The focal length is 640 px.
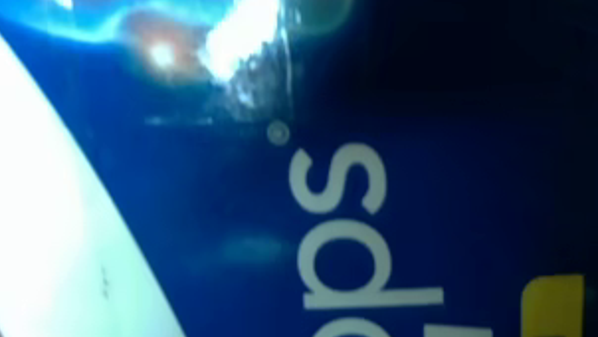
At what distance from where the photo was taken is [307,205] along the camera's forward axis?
5.4 cm

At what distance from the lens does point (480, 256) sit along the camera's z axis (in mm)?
52

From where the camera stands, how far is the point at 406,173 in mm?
51

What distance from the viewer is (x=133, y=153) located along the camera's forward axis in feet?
0.18

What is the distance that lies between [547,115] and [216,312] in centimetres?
3.3

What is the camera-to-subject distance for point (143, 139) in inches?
2.19

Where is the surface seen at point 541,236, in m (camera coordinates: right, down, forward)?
(0.020, 0.006, 0.051)

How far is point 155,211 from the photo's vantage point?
57mm

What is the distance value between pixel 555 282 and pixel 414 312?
0.49 inches

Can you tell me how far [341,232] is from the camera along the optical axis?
5.4cm

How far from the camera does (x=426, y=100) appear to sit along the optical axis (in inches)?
1.96

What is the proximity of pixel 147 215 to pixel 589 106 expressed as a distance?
37 mm

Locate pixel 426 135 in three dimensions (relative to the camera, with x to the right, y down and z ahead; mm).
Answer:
(10, -3, 50)

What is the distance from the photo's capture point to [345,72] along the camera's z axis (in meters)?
0.05

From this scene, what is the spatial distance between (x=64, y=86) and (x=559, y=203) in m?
0.04

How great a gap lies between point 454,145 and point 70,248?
34mm

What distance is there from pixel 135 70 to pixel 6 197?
17 mm

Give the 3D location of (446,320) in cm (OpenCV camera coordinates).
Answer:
(1.3, 1.3, 5.4)
